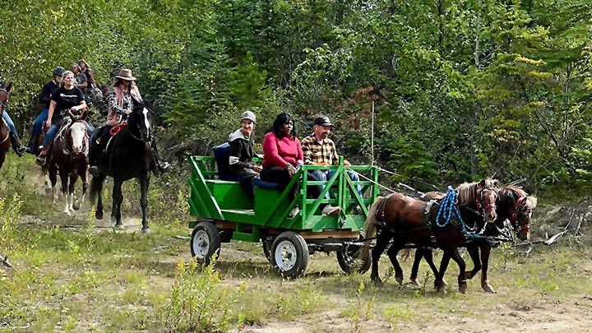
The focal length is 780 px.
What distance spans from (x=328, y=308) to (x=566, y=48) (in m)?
8.91

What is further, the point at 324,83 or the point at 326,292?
the point at 324,83

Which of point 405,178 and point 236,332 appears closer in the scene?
point 236,332

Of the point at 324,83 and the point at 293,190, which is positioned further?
the point at 324,83

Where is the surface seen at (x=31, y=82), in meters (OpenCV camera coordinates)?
(-7.33, -2.32, 21.75)

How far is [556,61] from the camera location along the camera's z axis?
587 inches

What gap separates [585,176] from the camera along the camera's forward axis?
47.7 feet

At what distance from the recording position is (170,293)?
9.06 m

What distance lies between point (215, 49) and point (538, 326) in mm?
17093

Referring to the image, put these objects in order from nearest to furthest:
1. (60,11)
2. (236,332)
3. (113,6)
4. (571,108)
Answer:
(236,332) < (571,108) < (60,11) < (113,6)

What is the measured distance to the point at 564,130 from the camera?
15.5 metres

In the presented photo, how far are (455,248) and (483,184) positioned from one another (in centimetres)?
89

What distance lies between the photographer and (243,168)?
38.2ft

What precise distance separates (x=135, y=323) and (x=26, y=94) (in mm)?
15434

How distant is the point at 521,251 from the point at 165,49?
59.5 feet

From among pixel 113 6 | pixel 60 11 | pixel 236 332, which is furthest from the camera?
pixel 113 6

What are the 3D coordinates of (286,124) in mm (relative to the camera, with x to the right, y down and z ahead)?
(-133, -588, 11008)

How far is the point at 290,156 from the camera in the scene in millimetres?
11031

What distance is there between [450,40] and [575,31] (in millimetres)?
3504

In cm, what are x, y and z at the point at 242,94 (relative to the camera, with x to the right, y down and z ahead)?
(-150, -204, 2214)

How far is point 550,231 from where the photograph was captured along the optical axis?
14141 millimetres

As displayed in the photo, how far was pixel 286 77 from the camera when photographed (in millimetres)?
23547

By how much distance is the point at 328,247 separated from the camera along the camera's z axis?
34.9 ft
